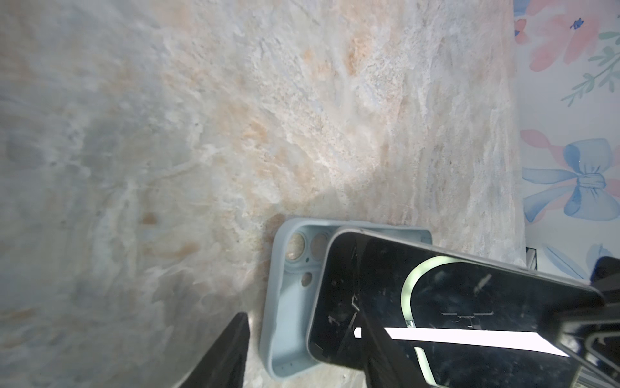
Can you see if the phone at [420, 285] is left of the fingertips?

no

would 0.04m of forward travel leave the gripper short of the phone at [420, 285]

no

